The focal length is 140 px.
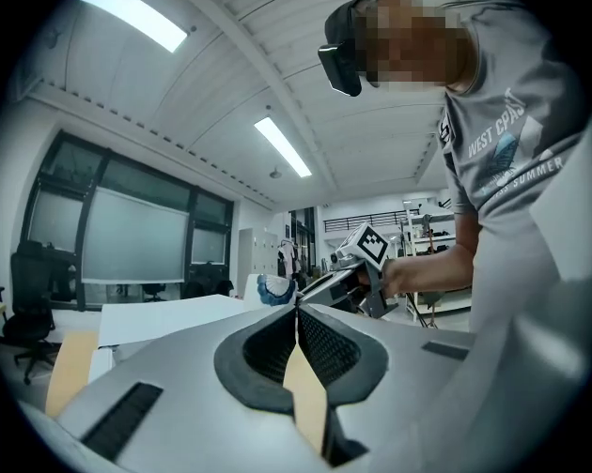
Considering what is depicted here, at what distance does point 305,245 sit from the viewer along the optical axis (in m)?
4.191

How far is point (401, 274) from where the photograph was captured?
0.229 meters

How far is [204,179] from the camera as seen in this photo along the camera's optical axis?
2066 millimetres

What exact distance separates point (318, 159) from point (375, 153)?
0.975 meters

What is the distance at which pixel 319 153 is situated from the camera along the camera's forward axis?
183.5cm

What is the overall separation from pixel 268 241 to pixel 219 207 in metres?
1.213

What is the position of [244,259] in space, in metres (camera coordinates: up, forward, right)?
(-0.414, 2.470, -0.920)

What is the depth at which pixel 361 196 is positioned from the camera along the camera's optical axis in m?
2.919

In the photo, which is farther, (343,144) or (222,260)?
(222,260)

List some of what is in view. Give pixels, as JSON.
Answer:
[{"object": "cup", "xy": [274, 289]}]

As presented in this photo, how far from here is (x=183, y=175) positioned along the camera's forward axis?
185.7cm

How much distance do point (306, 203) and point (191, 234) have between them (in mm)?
2491

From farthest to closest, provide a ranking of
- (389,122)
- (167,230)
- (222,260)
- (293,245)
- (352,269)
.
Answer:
1. (293,245)
2. (222,260)
3. (167,230)
4. (389,122)
5. (352,269)

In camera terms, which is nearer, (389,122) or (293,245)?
(389,122)

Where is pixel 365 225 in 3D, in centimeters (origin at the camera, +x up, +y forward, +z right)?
(1.9, 22.9, 11.7)

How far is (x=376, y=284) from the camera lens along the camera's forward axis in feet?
0.671

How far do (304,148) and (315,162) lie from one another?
0.378 meters

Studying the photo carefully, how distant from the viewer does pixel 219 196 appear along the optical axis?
2.640m
